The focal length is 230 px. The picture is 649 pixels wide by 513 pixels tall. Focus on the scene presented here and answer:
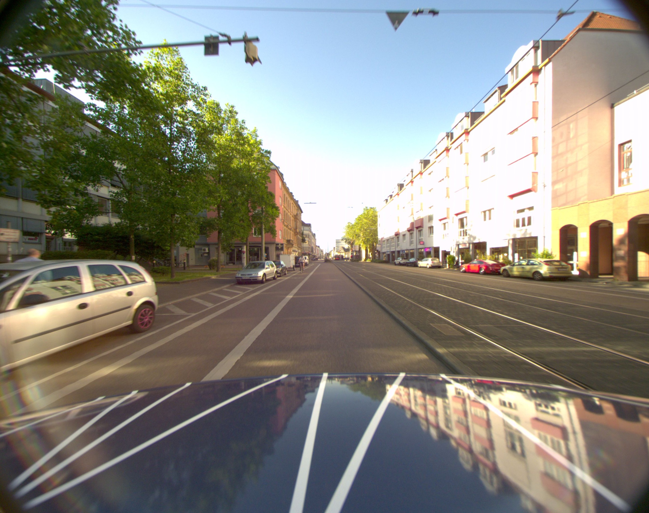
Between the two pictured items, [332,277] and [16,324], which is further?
[332,277]

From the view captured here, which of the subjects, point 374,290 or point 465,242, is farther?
point 465,242

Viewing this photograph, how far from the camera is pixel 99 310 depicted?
3998 mm

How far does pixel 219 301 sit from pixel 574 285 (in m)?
16.6

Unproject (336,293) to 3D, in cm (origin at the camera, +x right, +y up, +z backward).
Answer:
(45, -138, -914)

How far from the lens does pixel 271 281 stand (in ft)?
55.1

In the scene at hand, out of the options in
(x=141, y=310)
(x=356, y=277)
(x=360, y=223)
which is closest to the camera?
(x=141, y=310)

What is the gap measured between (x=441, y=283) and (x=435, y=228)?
26.0 metres

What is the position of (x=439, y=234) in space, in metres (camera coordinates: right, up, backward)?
(16.61, 3.63, -33.42)

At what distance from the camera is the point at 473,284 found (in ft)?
35.6

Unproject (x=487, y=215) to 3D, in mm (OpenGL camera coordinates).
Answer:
(17844, 4791, -25175)

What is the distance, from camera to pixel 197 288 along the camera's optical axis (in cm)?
1240

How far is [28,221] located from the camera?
18019 mm

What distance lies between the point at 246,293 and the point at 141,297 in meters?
6.02

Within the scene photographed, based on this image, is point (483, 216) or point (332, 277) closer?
point (332, 277)

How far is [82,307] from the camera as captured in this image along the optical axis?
12.4ft

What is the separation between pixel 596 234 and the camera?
16609mm

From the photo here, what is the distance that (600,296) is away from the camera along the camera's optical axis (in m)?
8.18

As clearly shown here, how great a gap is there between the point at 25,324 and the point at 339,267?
996 inches

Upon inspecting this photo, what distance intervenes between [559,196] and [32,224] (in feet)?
133

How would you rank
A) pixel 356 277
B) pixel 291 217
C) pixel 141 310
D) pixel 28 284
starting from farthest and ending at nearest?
pixel 291 217
pixel 356 277
pixel 141 310
pixel 28 284

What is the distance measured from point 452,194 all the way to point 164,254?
33646mm

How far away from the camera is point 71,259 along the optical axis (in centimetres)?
1360
